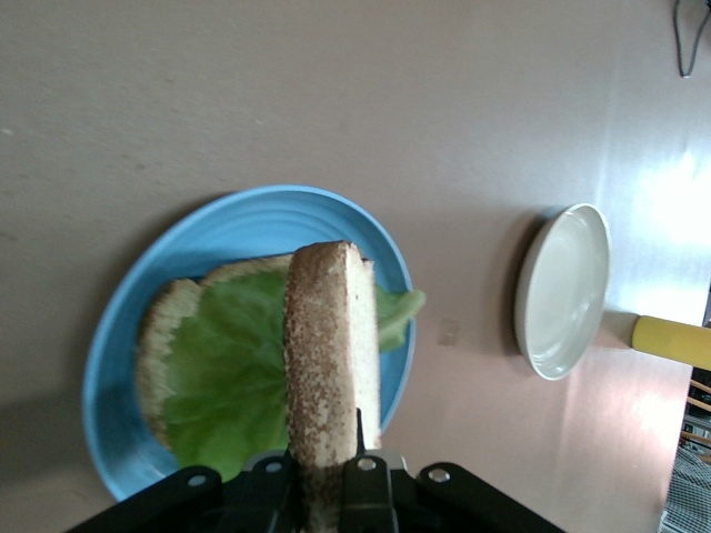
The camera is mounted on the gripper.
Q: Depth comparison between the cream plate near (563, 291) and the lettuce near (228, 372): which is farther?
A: the cream plate
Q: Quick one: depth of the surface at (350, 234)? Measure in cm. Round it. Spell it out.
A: twenty-seven centimetres
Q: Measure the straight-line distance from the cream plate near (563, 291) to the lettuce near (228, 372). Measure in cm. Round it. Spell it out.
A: forty-three centimetres
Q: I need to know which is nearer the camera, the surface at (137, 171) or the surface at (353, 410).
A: the surface at (353, 410)
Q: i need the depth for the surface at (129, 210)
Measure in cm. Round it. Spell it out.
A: twenty centimetres
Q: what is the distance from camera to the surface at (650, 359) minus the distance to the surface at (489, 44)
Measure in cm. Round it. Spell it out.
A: forty-eight centimetres
